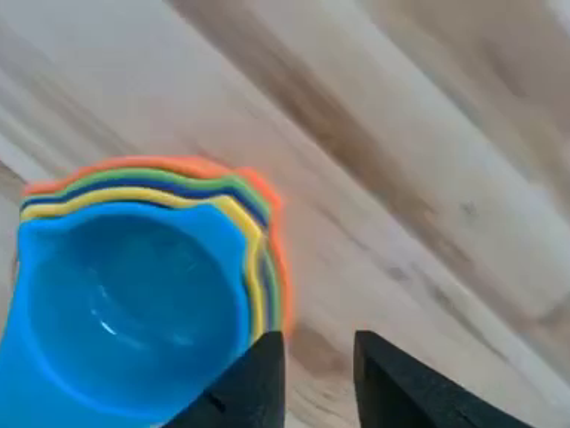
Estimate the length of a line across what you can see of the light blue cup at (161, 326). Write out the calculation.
Physical span: about 7.0 cm
Edge pixels: (5, 328), (248, 325)
Span in the image = sqrt((248 - 5)^2 + (328 - 325)^2) = 243 px
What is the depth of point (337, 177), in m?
0.19
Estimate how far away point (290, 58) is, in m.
0.17
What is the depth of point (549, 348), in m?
0.21
